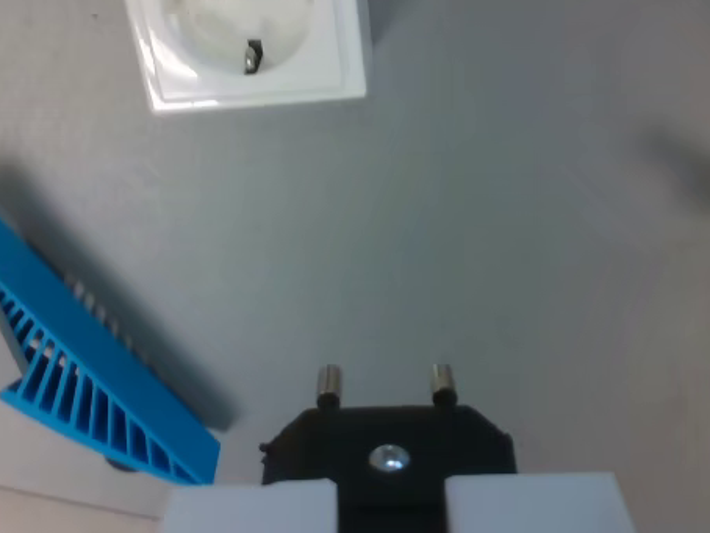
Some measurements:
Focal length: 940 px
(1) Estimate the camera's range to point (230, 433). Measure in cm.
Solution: Roughly 37.7 cm.
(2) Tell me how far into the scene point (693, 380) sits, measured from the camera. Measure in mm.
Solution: That's 359 mm.
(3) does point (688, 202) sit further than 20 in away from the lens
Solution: No
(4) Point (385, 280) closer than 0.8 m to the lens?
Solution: Yes
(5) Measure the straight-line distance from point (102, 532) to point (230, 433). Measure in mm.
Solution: Roughly 78 mm.
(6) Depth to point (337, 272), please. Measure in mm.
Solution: Maybe 341 mm.
